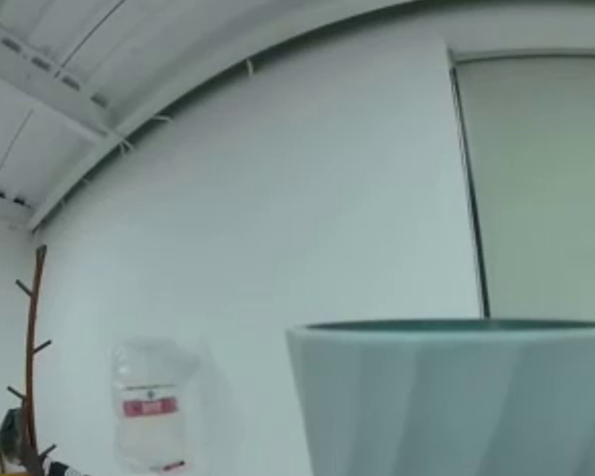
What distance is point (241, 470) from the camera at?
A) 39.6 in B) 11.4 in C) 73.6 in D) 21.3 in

A)

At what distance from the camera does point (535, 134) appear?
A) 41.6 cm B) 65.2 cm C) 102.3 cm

C)

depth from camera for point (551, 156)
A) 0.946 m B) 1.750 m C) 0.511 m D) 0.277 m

A)

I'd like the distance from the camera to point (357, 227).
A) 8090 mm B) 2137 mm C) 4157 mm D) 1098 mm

D)

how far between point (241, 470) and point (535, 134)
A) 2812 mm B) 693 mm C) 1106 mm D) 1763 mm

D)

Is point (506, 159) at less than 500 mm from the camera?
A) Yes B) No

B)

